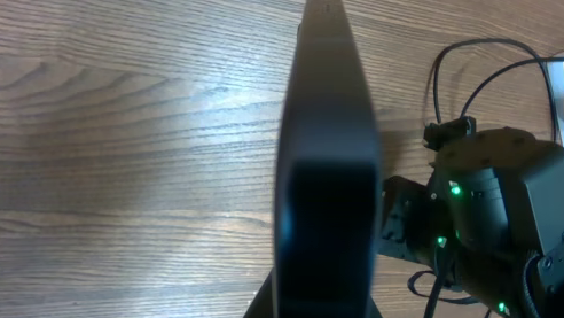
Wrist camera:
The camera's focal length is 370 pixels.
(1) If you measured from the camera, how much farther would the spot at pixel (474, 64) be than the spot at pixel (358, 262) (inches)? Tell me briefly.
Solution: 15.5 inches, approximately.
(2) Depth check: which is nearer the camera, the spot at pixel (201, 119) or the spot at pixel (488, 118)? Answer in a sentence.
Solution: I'd say the spot at pixel (201, 119).
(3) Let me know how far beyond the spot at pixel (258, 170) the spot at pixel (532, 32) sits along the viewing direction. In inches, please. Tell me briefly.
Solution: 3.9 inches farther.
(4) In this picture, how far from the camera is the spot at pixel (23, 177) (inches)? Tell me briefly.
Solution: Somewhere near 12.2 inches.
